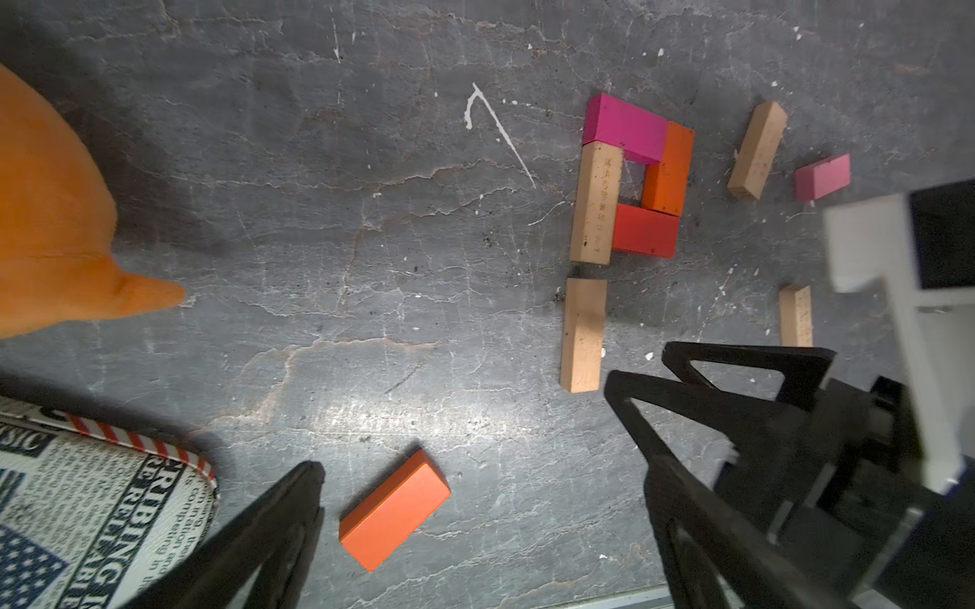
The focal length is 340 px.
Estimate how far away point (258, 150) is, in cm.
17.0
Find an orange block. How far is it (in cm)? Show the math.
Location: (408, 498)
Opposite edges: (375, 490), (414, 530)
Apparent span = sqrt((414 - 375)^2 + (530 - 490)^2) = 56 px
Physical span ≈ 3.3 cm
Distance from the camera = focal length * physical span / apparent span = 340 * 3.3 / 56 = 20.0 cm
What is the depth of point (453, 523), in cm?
23.0
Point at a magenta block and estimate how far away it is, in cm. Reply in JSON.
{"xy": [621, 125], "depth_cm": 23.0}
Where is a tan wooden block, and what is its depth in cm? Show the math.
Location: (584, 290)
Opposite edges: (580, 392), (587, 279)
Apparent span = sqrt((587 - 580)^2 + (392 - 279)^2) = 113 px
Physical span ≈ 7.5 cm
Distance from the camera = focal length * physical span / apparent span = 340 * 7.5 / 113 = 22.6 cm
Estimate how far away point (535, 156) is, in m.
0.226
